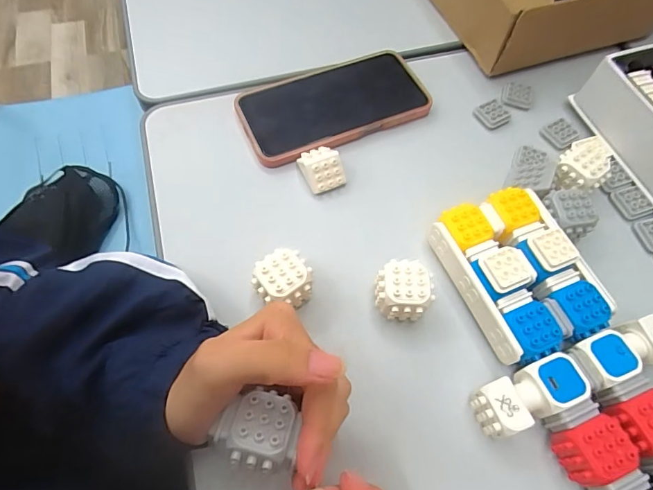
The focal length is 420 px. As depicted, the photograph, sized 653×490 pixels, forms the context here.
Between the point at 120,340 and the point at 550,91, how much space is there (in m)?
0.424

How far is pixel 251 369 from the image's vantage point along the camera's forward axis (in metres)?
0.188

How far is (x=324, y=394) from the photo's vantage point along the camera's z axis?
0.211 metres

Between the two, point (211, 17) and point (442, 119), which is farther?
point (211, 17)

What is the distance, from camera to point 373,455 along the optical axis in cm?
25.6

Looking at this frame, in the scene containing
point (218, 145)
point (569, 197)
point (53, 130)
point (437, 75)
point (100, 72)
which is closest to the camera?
point (569, 197)

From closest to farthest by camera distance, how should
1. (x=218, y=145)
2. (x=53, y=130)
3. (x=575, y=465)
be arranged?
(x=575, y=465), (x=218, y=145), (x=53, y=130)

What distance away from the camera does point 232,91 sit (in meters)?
0.390

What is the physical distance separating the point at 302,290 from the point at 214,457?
0.113 meters

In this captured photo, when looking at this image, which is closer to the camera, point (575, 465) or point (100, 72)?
point (575, 465)

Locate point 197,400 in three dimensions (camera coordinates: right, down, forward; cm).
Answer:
(-5.9, 7.1, 19.4)

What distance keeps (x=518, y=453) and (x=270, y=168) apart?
0.897 feet

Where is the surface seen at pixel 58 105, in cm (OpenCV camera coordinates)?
(-46.6, -24.4, 72.8)

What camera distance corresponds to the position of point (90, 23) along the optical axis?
1.310 metres

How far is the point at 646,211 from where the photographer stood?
1.109ft

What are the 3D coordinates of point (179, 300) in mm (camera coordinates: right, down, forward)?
(-92, 35, 265)

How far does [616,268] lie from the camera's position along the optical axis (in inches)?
12.68

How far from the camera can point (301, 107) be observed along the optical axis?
0.365 meters

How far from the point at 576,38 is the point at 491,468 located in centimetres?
38.8

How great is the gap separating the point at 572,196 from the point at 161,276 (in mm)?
301

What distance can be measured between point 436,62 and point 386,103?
95mm

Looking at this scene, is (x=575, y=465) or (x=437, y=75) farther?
(x=437, y=75)

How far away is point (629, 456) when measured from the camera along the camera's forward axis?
0.234 m
